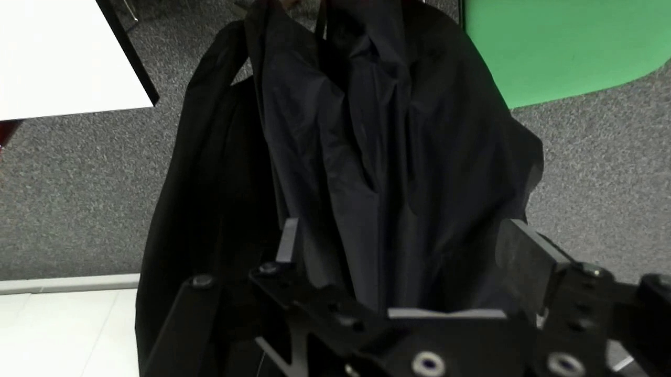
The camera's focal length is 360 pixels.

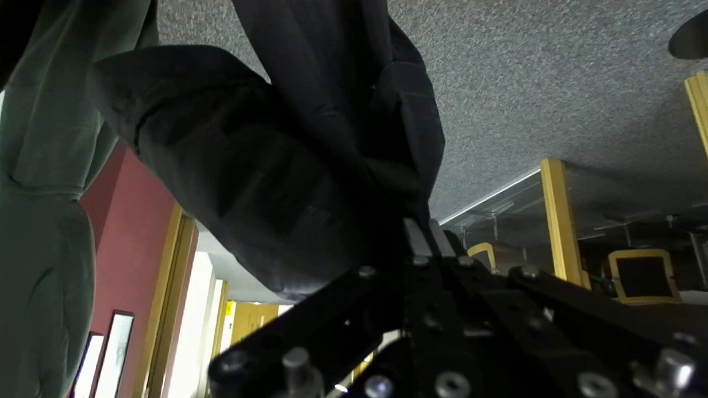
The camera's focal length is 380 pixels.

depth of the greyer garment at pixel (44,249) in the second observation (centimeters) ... 53.2
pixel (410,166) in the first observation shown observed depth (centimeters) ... 42.1
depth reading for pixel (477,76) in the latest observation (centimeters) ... 197.1
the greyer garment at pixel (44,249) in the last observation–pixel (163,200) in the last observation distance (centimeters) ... 280.7
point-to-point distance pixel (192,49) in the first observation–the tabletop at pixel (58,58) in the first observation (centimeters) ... 85.7
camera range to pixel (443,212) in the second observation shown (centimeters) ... 405.9
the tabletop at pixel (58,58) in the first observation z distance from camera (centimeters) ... 48.7
